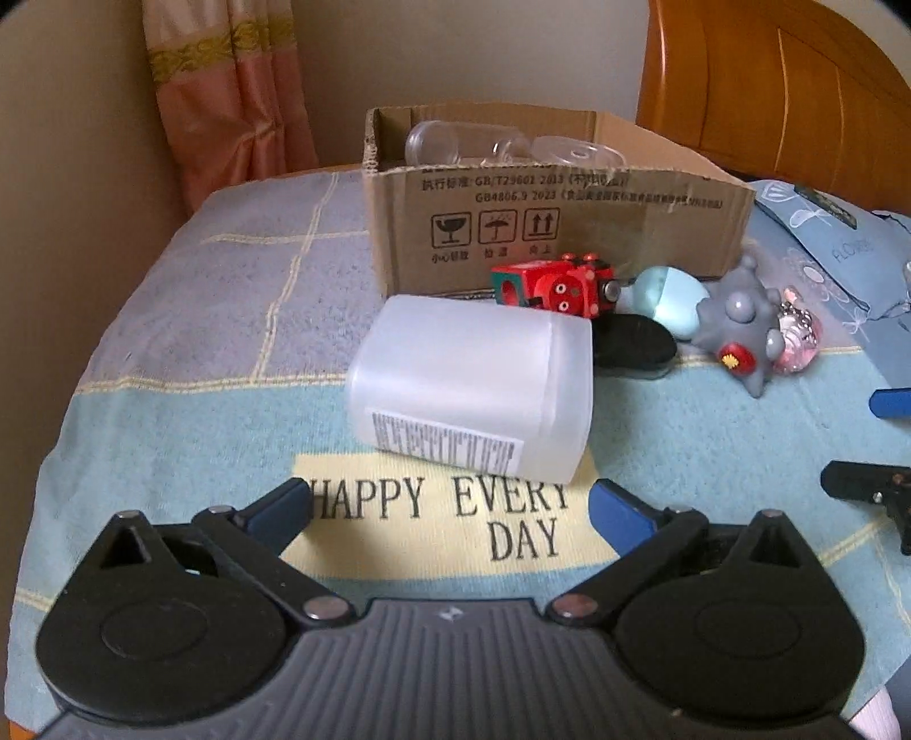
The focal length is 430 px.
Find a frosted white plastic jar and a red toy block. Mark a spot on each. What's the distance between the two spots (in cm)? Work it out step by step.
Frosted white plastic jar: pixel (473, 387), depth ≈ 13.7 cm
Red toy block: pixel (555, 285), depth ≈ 18.2 cm
Offset in the image plane ≈ 6.0 cm
Depth offset = 18.2 - 13.7 = 4.5 cm
Distance = √(offset in the image plane² + depth offset²) = √(6.0² + 4.5²) = 7.5 cm
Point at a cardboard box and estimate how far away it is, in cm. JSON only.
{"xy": [547, 222], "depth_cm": 21.0}
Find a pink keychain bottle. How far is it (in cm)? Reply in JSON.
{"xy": [800, 331], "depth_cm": 18.4}
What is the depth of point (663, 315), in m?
0.209
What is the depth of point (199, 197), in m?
0.573
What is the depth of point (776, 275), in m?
0.283
